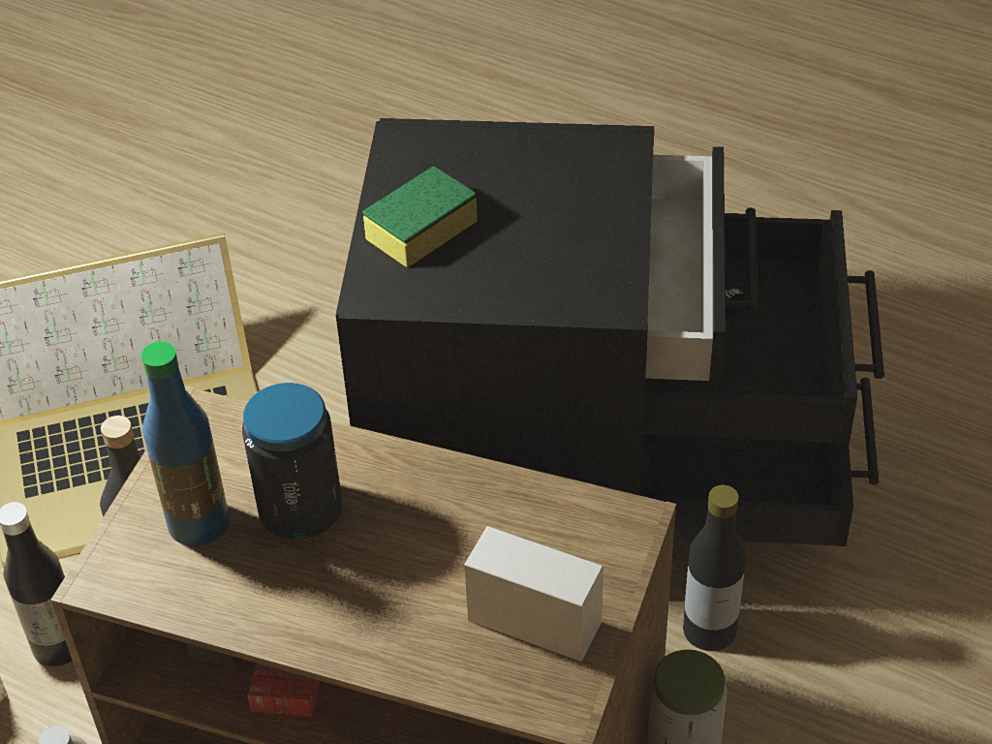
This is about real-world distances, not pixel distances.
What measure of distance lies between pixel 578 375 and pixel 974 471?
63.1cm

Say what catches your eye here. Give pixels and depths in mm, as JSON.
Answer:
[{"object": "laptop", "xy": [99, 369], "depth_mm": 2162}]

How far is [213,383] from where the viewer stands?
2.21 m

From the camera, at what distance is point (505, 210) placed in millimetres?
1791

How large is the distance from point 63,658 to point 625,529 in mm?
682

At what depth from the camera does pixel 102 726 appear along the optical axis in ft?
5.79

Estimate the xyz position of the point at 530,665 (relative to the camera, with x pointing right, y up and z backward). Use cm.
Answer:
(3.1, -26.1, -155.0)

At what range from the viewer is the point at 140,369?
7.150 feet

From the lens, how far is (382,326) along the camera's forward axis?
169.0cm

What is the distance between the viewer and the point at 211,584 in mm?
1622

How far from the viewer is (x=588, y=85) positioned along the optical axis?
264.3cm

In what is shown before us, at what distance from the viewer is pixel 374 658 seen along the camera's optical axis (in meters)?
1.56

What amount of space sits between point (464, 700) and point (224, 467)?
14.44 inches

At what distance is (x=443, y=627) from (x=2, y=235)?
1154mm

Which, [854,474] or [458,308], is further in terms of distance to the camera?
[854,474]

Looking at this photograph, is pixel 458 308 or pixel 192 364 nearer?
pixel 458 308

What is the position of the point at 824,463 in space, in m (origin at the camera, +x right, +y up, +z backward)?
(0.370, -0.103, -1.956)
